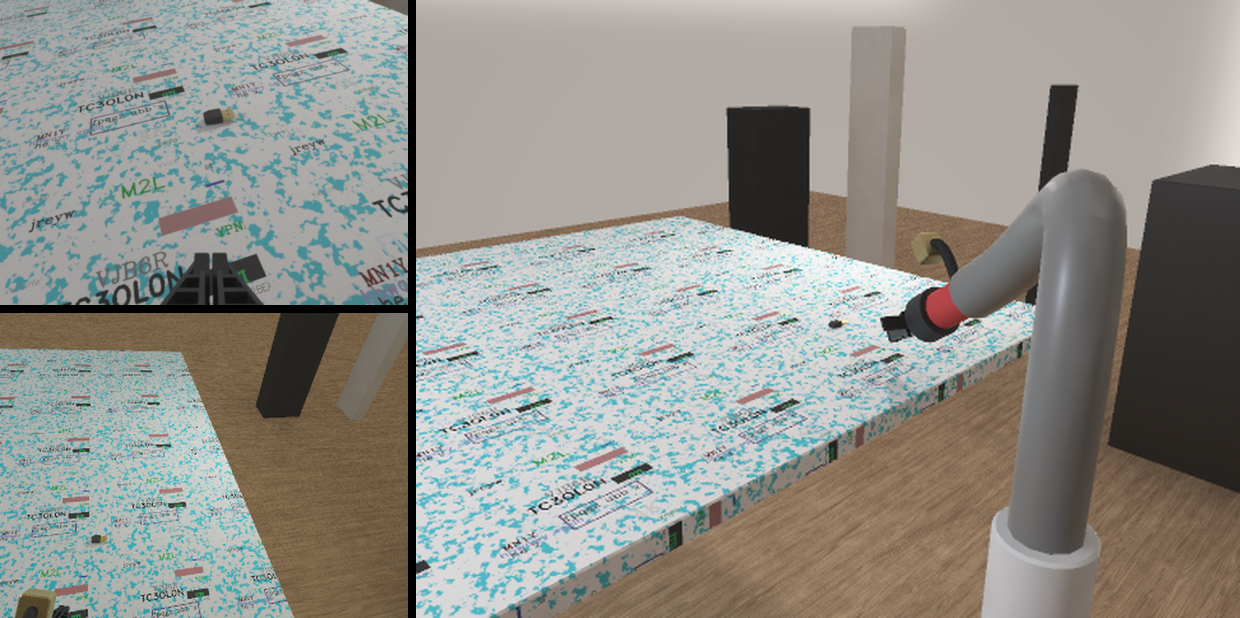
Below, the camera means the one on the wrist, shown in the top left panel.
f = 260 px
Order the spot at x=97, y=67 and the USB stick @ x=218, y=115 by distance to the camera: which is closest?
The USB stick @ x=218, y=115.
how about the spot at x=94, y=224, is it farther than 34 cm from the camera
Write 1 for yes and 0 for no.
0
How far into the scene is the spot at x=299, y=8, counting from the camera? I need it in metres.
0.44 m.
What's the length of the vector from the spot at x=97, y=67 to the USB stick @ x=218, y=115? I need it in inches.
8 in.
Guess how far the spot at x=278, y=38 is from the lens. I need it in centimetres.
37 cm.
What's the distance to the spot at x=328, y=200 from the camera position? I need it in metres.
0.18 m.
